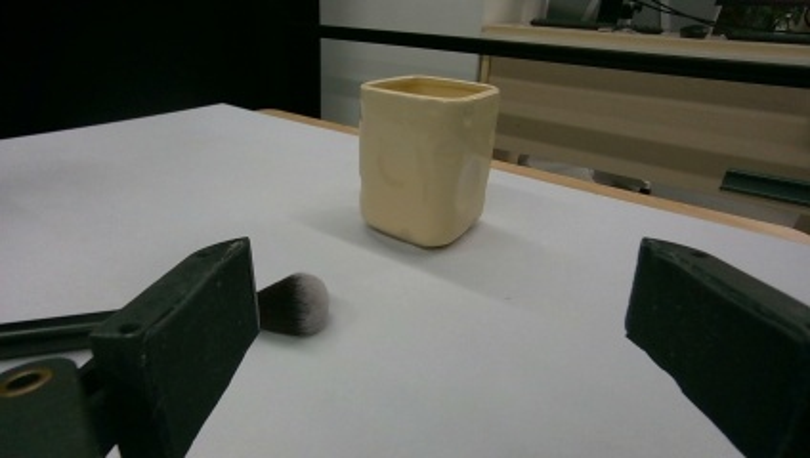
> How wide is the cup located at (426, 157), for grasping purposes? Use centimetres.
9.7
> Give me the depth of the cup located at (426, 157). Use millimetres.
270
